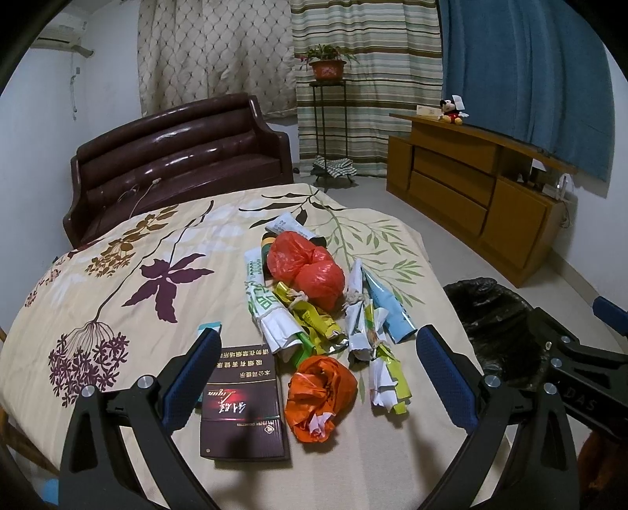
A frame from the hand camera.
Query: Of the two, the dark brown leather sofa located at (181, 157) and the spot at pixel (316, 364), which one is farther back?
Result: The dark brown leather sofa located at (181, 157).
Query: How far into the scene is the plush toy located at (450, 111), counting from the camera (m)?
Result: 1.161 metres.
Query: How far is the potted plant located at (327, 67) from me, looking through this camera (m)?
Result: 1.389 metres.
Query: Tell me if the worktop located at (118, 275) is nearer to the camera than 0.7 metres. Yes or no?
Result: Yes.
